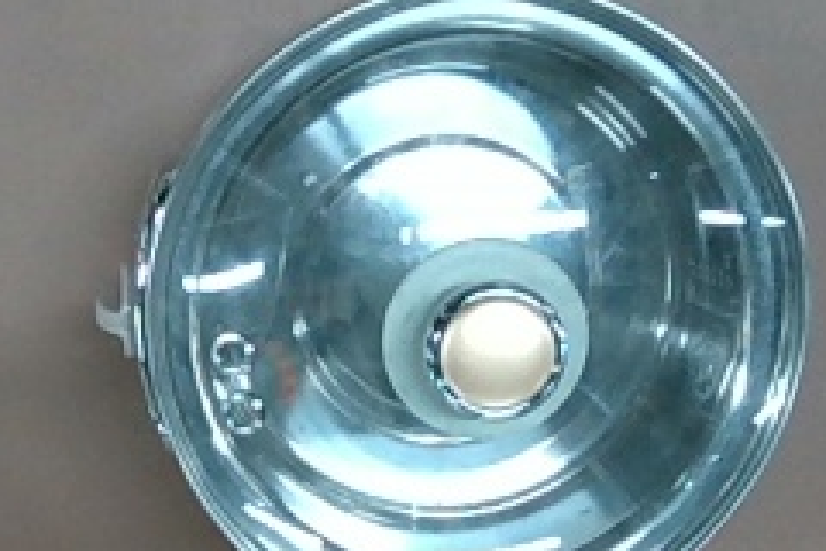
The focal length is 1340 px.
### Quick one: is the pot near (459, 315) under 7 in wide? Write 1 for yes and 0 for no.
0

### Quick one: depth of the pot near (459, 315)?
43.9 cm

